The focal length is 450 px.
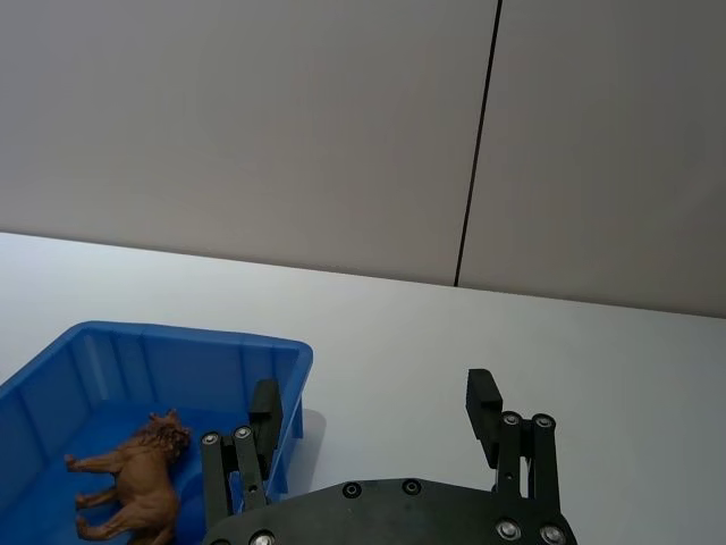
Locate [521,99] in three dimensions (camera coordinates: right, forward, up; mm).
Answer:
(162, 448, 175)

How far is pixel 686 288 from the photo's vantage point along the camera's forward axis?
1.648 ft

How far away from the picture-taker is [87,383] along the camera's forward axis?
330 millimetres

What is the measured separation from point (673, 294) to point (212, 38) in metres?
0.59

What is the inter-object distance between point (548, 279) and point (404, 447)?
0.30 metres

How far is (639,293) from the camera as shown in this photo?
51.7cm

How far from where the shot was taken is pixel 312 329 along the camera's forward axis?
1.496 ft

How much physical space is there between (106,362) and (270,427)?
24.2 centimetres

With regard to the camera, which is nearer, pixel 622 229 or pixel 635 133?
pixel 635 133

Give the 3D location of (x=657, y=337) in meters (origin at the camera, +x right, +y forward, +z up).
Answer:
(0.313, 0.467, -0.068)

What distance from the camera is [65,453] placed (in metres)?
0.30

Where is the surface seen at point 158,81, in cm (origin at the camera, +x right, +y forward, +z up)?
(-22.9, 50.1, 21.7)

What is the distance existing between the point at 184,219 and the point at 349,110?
0.26m

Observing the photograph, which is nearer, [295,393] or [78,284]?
[295,393]

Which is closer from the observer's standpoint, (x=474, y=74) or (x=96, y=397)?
(x=96, y=397)

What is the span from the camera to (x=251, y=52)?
1.550 feet

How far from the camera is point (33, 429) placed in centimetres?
28.1

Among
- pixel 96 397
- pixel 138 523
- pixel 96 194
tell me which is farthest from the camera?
pixel 96 194

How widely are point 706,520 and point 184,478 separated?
0.34 meters

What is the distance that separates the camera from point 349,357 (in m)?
0.42

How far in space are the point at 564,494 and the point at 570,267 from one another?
28.9cm

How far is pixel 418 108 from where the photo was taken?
1.541ft

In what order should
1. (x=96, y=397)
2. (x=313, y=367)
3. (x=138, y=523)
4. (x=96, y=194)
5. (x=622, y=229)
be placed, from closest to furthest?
(x=138, y=523)
(x=96, y=397)
(x=313, y=367)
(x=622, y=229)
(x=96, y=194)
